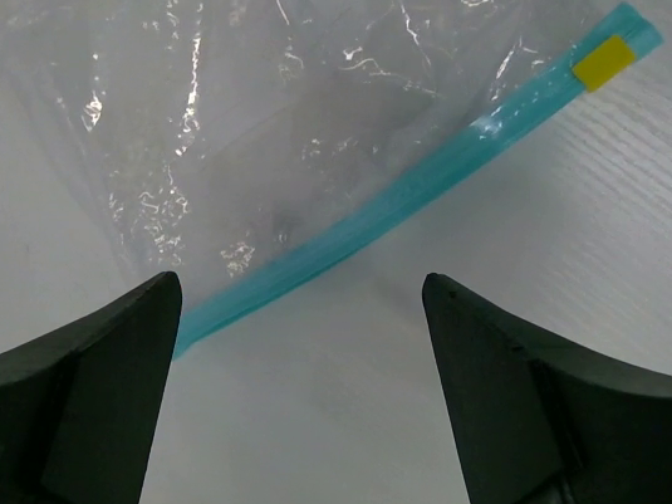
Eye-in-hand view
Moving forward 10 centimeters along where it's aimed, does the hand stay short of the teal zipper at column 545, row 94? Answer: no
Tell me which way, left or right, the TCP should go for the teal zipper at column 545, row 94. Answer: To line up with the teal zipper at column 545, row 94, the gripper must shift right.
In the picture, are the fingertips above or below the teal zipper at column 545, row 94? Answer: In the picture, the fingertips are below the teal zipper at column 545, row 94.
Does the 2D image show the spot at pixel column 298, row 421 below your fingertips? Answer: Yes.
